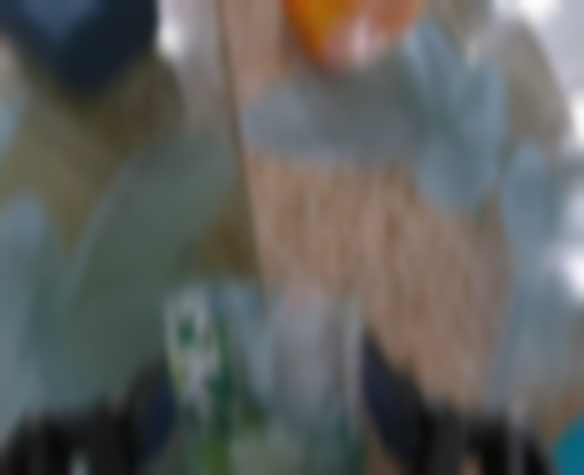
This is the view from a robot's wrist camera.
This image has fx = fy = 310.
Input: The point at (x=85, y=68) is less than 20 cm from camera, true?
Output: yes
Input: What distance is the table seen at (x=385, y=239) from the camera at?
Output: 13.8 cm
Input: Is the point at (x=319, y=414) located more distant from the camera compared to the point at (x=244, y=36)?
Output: no
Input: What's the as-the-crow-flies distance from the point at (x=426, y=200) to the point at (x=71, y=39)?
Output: 17.3 cm
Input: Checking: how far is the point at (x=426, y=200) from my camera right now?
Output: 14.4 cm
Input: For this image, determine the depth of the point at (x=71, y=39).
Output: 7.2 cm
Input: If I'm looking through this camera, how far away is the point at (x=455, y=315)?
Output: 14.3 cm
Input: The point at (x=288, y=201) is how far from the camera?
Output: 13.1 cm
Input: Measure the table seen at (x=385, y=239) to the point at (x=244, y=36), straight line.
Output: 12.6 cm
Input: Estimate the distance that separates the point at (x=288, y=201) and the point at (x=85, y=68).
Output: 11.0 cm
